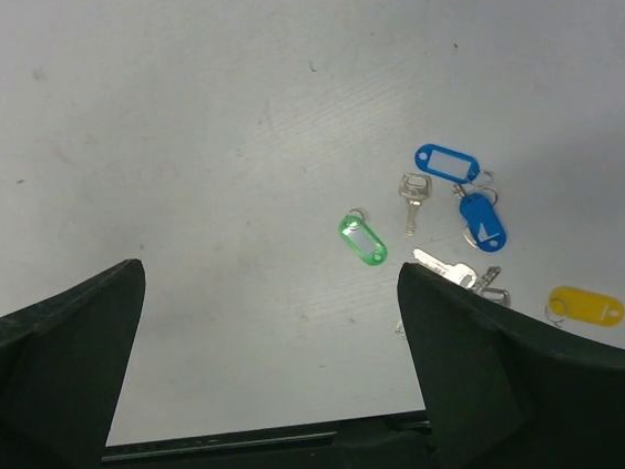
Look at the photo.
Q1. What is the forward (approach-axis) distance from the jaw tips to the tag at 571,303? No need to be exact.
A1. 8 cm

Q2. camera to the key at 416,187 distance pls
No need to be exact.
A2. 35 cm

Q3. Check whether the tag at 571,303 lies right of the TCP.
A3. yep

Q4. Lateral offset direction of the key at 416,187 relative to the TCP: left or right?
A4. right

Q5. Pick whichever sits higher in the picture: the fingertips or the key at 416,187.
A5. the key at 416,187

